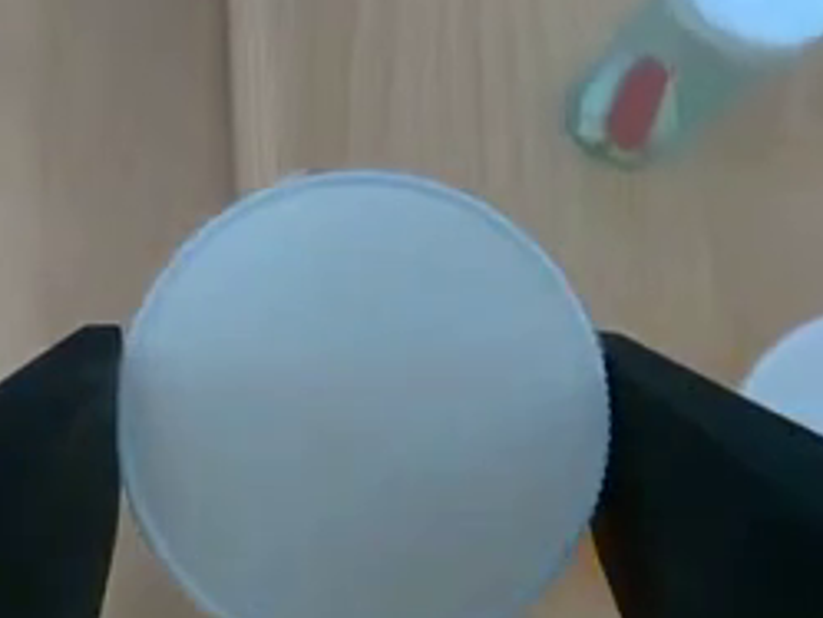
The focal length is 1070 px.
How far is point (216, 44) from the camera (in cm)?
26.7
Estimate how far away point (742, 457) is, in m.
0.077
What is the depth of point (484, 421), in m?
0.095
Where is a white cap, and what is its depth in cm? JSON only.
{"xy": [361, 394], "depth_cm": 9.7}
